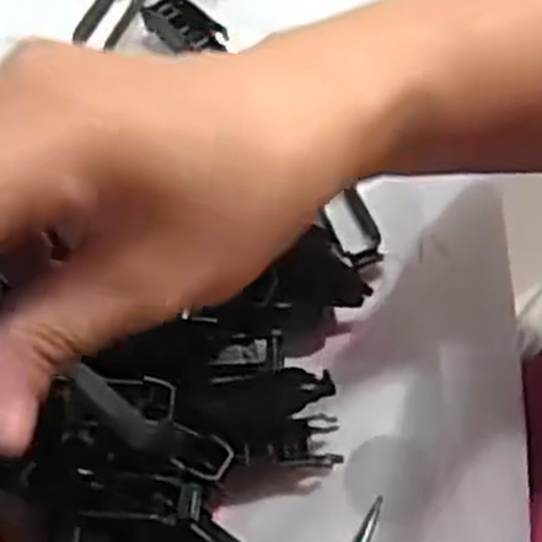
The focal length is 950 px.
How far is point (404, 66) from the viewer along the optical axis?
240mm

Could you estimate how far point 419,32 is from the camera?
0.834 ft

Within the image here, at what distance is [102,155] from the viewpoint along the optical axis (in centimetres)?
18.2

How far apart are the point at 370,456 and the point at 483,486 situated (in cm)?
4.0

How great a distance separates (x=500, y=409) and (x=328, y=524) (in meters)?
0.075

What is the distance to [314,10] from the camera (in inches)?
16.07

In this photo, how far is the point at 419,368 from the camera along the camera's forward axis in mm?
367

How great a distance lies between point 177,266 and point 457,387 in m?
0.188

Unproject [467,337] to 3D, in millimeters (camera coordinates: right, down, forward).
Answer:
(73, 25, 371)

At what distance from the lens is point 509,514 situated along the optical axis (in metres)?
0.349

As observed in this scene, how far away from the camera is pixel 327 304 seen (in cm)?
37.2

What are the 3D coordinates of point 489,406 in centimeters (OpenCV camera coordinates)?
(7.9, 4.9, 36.1)

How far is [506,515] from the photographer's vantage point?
1.144 ft

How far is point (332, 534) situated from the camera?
1.145ft

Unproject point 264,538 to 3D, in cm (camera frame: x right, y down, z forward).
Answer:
(-0.3, 9.6, 34.5)
